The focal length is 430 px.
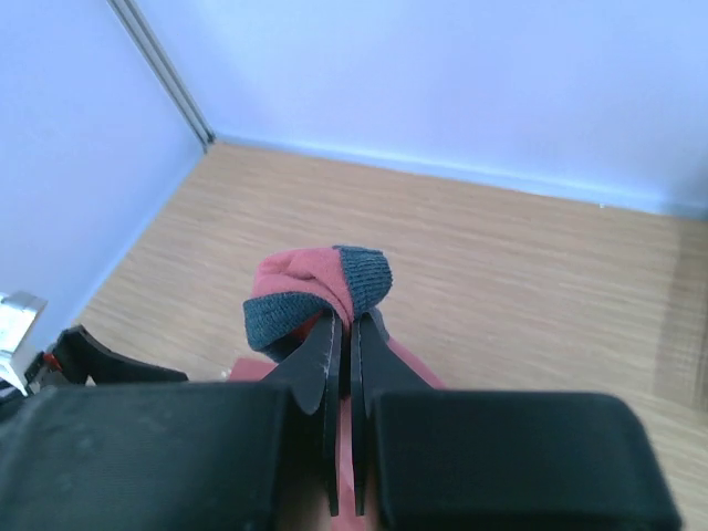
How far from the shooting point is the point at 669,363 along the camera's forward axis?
508 millimetres

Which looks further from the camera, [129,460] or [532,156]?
[532,156]

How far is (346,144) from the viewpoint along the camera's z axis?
822 millimetres

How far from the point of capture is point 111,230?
0.842 meters

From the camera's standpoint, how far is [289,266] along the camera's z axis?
0.140 metres

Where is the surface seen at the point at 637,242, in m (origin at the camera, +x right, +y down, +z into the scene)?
(0.394, -0.031, 0.600)

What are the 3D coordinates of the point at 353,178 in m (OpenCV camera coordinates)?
(-0.004, -0.157, 0.790)

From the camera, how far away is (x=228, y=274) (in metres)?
0.730

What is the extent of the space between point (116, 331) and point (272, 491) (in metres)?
0.787

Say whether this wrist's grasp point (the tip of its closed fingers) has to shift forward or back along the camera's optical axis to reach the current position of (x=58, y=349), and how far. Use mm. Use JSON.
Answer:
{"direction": "forward", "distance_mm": 238}

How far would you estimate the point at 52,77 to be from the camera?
27.02 inches

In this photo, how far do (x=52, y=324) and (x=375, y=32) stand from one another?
75.5 centimetres

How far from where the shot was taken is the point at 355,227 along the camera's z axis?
0.726 metres

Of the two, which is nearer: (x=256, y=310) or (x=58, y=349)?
(x=256, y=310)

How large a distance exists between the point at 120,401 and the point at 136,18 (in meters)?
0.934

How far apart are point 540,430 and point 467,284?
0.608m

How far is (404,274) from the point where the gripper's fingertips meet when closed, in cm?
51.1

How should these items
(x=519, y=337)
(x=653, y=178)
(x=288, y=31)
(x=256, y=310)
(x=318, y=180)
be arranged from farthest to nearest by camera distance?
1. (x=318, y=180)
2. (x=288, y=31)
3. (x=653, y=178)
4. (x=519, y=337)
5. (x=256, y=310)

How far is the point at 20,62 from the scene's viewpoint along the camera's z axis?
0.645 meters

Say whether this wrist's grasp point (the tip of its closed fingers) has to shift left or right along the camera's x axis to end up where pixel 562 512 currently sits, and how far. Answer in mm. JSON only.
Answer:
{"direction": "right", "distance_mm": 17}

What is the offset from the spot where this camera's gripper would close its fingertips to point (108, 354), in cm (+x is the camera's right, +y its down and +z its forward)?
(-24.2, 7.1, 27.7)

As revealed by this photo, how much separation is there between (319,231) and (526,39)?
0.408 metres

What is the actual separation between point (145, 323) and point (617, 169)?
77.3cm

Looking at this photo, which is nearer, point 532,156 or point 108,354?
point 108,354

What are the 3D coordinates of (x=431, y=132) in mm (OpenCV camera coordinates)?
(126, -219, 714)

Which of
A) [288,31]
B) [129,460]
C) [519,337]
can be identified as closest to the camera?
[129,460]

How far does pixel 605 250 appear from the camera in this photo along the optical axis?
23.80 inches
